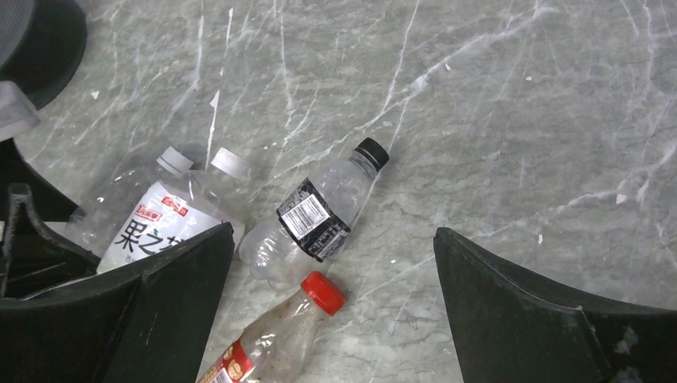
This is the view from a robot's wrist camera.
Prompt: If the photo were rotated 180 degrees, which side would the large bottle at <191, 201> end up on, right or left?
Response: right

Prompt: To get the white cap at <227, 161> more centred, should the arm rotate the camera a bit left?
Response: yes

